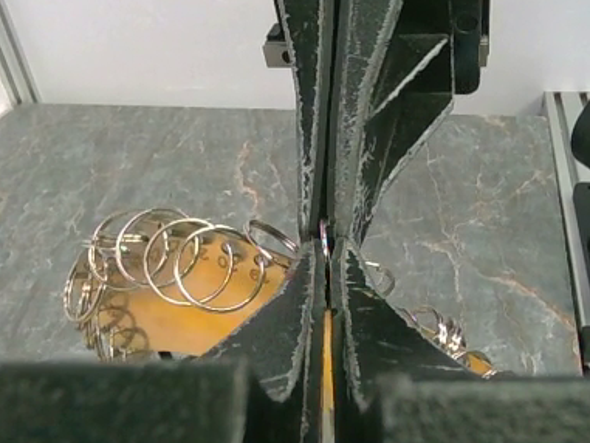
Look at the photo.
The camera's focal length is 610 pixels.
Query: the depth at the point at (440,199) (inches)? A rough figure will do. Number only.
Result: 22
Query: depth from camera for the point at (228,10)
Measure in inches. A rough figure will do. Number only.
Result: 29
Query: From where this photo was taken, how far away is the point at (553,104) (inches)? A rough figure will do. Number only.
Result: 27
